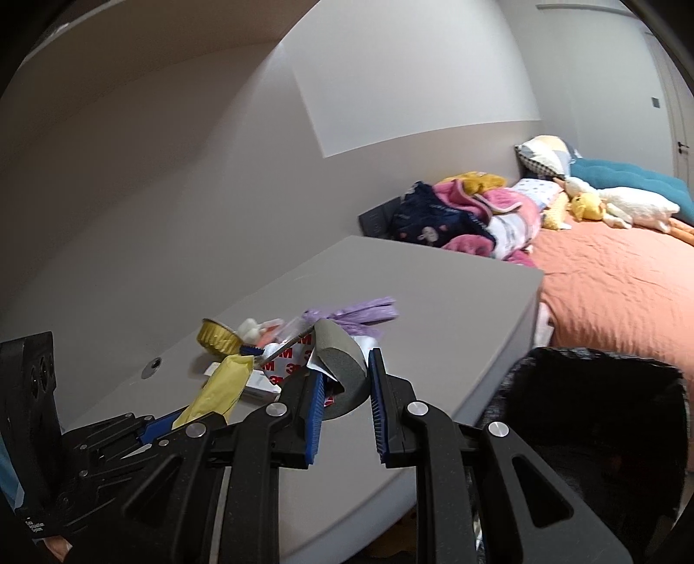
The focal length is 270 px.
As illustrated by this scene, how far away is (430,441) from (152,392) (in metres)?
0.51

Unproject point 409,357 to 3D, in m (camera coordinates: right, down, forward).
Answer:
(0.070, 0.073, 0.292)

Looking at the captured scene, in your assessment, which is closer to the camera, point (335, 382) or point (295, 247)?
point (335, 382)

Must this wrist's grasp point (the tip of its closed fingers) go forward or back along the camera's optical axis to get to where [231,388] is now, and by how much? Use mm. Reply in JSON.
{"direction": "forward", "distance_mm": 31}

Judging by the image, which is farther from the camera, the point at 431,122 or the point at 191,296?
the point at 431,122

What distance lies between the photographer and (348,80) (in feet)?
1.85

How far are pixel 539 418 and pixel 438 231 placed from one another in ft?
1.57

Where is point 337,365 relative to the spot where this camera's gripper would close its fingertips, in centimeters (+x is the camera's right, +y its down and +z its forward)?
(-0.5, -0.7, -2.5)

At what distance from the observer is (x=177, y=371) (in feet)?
1.33

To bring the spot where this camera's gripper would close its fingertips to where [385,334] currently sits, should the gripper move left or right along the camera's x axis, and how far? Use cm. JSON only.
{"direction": "right", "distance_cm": 4.8}

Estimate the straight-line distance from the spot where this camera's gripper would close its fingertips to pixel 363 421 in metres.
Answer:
0.14

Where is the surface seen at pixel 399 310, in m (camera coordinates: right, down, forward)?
(0.073, 0.025, 0.372)

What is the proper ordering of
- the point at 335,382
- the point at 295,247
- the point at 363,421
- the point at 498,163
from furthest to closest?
the point at 498,163 > the point at 295,247 > the point at 363,421 > the point at 335,382

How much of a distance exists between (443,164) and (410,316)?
780 mm

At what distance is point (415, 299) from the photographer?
38.2 cm

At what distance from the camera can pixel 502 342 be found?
0.852 ft

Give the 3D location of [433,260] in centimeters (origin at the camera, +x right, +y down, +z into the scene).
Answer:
(15.3, -5.8, 45.7)

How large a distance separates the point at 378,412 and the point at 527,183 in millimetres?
1705

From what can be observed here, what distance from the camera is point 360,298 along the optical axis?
428mm

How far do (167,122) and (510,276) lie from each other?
686 millimetres

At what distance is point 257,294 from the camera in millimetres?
572

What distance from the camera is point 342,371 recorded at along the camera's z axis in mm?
104

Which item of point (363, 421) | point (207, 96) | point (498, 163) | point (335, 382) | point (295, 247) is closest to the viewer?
point (335, 382)

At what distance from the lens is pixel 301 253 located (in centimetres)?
63.8

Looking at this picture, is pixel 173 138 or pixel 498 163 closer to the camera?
pixel 173 138

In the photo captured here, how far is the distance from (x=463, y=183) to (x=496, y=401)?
576mm

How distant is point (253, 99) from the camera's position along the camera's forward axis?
45.0 cm
